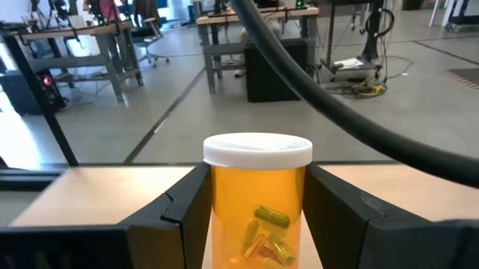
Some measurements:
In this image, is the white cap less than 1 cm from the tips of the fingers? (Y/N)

N.

